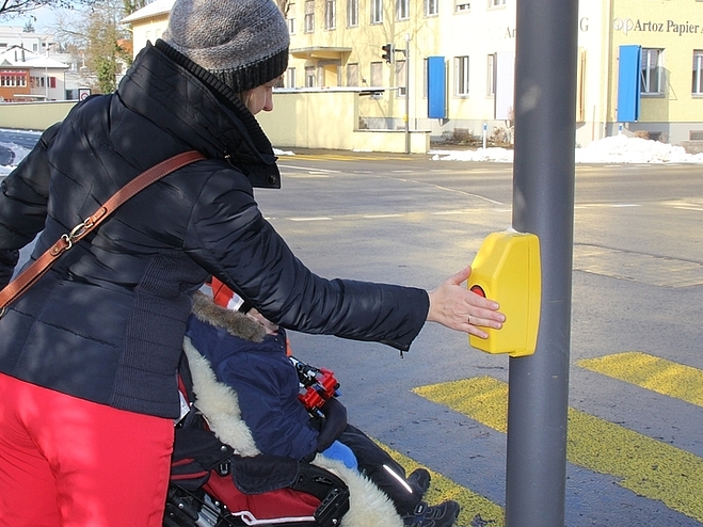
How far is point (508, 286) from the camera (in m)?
2.133
